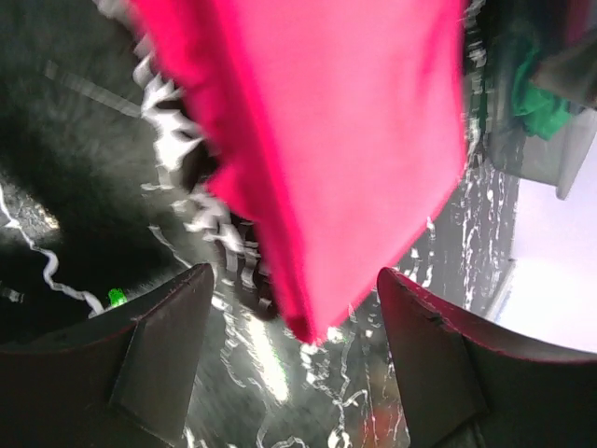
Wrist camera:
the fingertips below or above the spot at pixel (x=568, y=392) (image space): above
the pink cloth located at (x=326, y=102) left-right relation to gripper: right
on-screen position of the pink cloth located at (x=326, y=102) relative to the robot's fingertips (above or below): above
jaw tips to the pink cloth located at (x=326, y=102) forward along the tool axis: 6.6 cm
